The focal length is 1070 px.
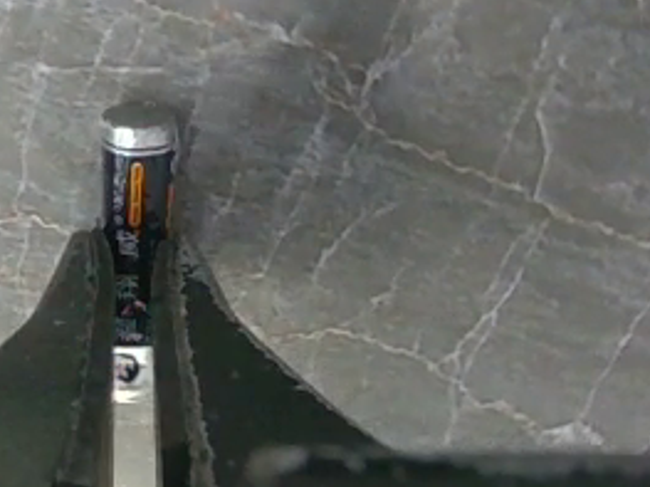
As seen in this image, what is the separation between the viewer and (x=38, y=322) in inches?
4.16

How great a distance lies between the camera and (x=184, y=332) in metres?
0.105

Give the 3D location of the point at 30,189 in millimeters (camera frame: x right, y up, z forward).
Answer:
(-42, 8, 148)

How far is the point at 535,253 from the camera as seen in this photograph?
0.156 meters

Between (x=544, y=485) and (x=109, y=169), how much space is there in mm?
110

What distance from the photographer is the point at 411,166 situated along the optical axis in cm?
14.9

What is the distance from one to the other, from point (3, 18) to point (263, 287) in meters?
0.053

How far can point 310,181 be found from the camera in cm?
14.9

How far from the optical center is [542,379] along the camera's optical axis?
0.165 metres

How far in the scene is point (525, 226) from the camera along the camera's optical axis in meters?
0.154

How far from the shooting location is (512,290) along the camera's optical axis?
0.158 meters

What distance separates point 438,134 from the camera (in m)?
0.147

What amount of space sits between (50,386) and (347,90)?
68mm

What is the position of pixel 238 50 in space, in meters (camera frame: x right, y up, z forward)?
(-0.012, 0.026, 0.141)

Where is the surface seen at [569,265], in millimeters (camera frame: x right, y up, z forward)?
(33, -3, 157)

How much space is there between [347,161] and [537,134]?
0.025 metres
